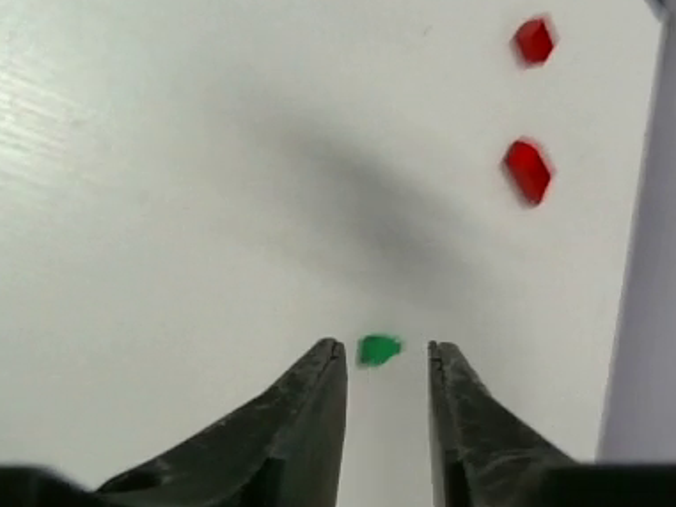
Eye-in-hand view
depth of the surface at [320, 452]
approx. 12.0 cm
In the actual world, the surface at [204, 185] is how far from the surface at [139, 392]?
approx. 12.3 cm
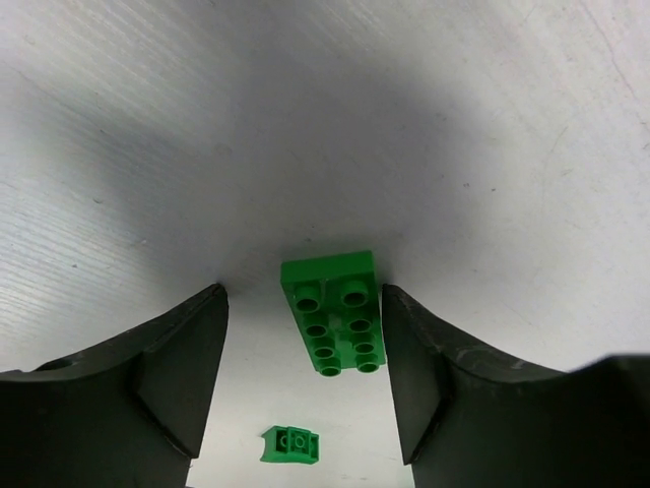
depth of the surface at [364, 84]
approx. 9.4 cm
In the actual world, the surface at [111, 428] is how far from the surface at [427, 393]?
approx. 5.9 cm
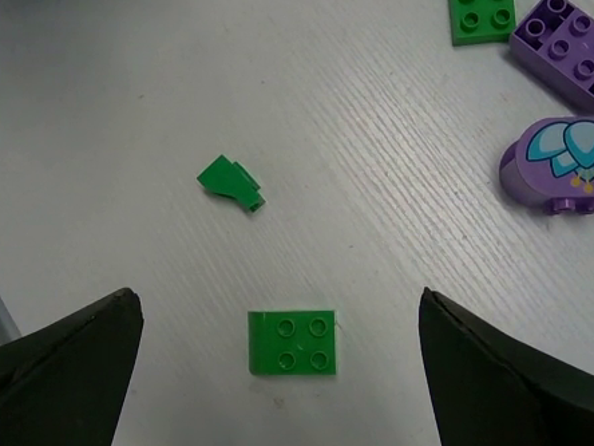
depth of the surface at [317, 399]
approx. 27.3 cm
In the actual world, the surface at [198, 276] is how far from the surface at [119, 85]?
approx. 12.3 cm
